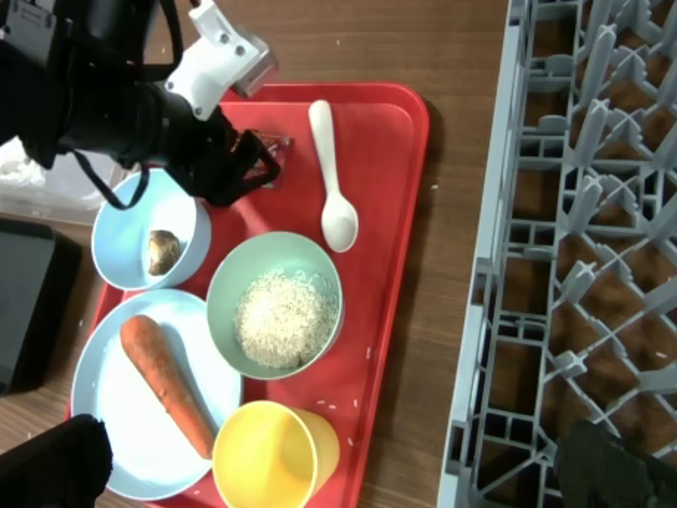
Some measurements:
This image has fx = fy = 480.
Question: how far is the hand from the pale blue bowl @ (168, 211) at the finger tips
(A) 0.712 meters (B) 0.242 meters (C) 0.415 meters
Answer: (C)

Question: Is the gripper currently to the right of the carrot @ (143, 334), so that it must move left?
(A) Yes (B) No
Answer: (A)

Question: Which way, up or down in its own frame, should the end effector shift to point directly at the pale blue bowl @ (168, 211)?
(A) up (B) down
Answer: (B)

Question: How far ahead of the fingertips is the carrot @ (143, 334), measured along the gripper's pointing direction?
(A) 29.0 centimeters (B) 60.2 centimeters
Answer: (A)

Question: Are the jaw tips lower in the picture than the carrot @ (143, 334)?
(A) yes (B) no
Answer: (A)

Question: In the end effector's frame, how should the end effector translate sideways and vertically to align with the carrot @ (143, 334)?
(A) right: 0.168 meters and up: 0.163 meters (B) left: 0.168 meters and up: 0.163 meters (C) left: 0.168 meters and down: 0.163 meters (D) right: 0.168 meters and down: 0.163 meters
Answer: (C)

